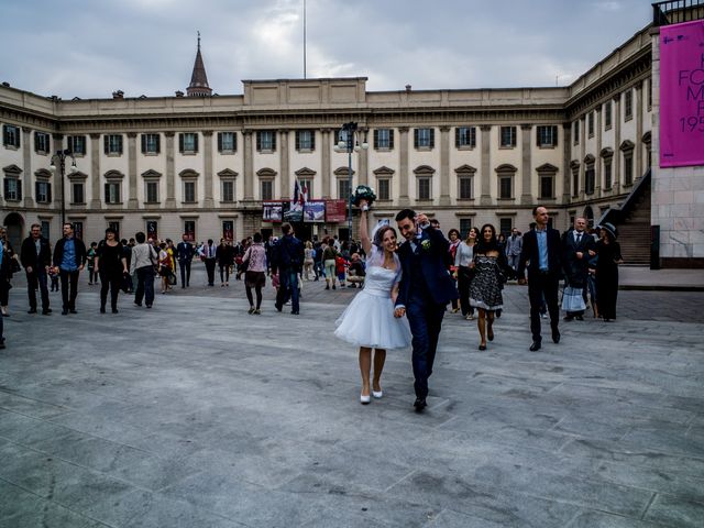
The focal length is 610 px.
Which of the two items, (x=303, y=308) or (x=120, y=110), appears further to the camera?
(x=120, y=110)

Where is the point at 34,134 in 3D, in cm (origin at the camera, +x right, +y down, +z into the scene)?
(-2452, -998, 4719)

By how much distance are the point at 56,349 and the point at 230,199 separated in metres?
41.3

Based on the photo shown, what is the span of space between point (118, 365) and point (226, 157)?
4317 cm

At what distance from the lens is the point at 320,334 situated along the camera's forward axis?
952cm

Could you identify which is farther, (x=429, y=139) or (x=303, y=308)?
(x=429, y=139)

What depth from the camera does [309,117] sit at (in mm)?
47656

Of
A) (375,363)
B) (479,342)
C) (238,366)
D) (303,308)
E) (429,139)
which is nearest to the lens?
(375,363)

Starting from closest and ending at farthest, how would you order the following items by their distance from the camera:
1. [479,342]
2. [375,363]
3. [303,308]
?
[375,363], [479,342], [303,308]

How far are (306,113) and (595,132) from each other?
21077 mm

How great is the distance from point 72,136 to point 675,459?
52.9 metres

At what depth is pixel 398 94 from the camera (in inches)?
1861

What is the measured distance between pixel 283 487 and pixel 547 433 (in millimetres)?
2124

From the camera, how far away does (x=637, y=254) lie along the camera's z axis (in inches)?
1064

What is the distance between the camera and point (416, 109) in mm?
46688

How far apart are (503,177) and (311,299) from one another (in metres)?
34.1

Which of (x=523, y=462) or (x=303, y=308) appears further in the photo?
(x=303, y=308)

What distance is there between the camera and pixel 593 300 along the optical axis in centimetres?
1175

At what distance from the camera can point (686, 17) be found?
78.7 feet

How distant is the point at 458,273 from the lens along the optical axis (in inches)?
458

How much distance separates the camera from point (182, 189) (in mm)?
48844

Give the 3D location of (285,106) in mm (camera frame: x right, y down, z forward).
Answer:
(-5189, -12307, 47625)

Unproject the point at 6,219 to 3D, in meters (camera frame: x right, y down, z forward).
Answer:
(-25.19, -3.24, 44.47)
